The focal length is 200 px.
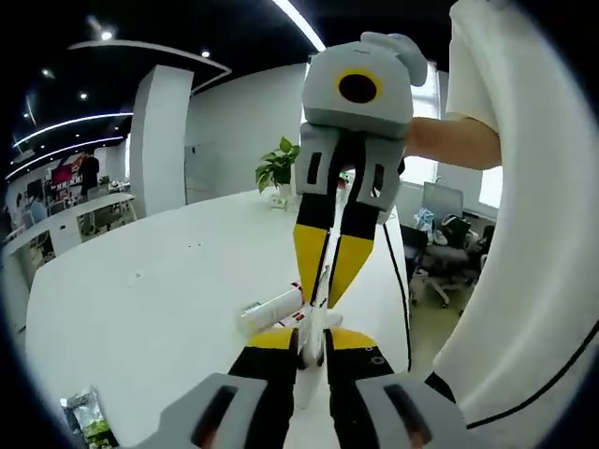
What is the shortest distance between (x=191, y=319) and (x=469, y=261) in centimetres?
187.2

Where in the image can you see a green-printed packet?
[88, 416]

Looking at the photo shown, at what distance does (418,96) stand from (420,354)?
8.782 feet

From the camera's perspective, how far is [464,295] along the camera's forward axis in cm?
148.0

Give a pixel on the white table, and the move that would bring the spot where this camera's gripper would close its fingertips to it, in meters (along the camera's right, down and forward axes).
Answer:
(140, 281), offset (-0.395, 0.054, 0.212)

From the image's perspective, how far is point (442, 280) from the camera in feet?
4.771

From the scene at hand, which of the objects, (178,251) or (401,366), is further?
(178,251)

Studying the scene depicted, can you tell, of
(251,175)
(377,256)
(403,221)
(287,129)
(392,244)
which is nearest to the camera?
(377,256)

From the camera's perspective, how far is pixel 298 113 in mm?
2216

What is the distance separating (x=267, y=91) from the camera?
7.304 feet

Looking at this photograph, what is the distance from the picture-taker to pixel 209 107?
257.1 centimetres

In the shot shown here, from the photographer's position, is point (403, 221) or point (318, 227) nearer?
point (318, 227)

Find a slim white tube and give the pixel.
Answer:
(313, 351)

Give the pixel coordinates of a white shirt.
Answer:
(524, 234)

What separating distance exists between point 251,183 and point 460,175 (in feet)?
9.275

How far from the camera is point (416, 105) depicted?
1.743 metres

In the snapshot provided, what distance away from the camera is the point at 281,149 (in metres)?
1.037

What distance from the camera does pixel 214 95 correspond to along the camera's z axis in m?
2.482

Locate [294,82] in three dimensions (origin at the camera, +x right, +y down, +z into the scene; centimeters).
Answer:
(-18.9, -209.9, 208.8)

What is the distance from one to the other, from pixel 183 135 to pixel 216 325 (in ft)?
9.434

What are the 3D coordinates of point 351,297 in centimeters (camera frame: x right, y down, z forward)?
(8.7, 12.3, 38.1)

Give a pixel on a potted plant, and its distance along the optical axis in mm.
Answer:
[278, 168], 980 mm
